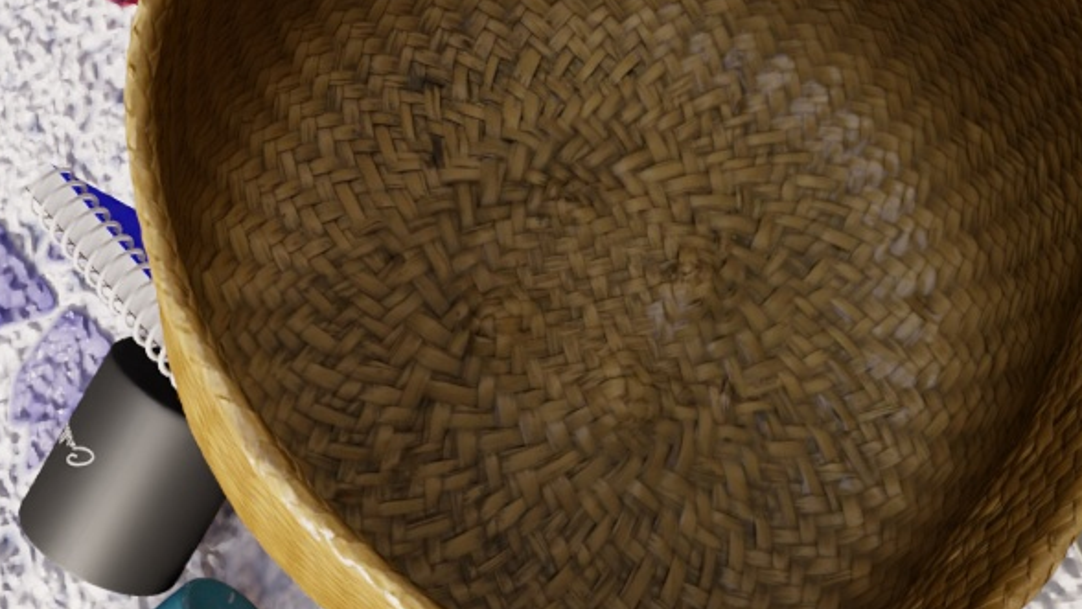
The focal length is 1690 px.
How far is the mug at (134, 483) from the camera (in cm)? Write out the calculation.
Endpoints: (166, 375), (54, 564)
Real span ≈ 10.0 cm
Span in pixels = √((166 − 54)² + (564 − 375)²) = 220 px
Depth = focal length × real span / span in pixels = 1690 × 10.0 / 220 = 76.8 cm
